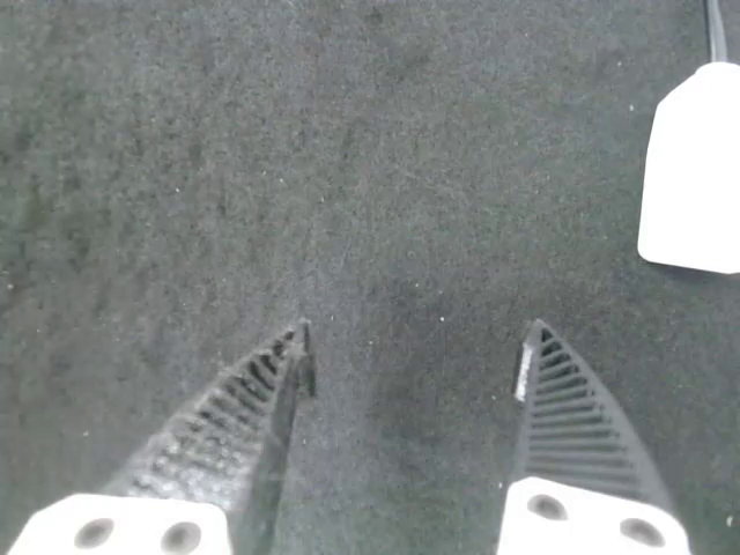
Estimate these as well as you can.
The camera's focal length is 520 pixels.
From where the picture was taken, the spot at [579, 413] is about 9.6 cm away.
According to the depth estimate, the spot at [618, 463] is 8.6 cm from the camera.
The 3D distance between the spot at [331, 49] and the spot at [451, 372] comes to 10.5 cm.
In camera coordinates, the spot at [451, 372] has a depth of 14.9 cm.
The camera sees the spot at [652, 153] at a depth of 15.2 cm.
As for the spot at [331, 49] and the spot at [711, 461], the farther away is the spot at [331, 49].
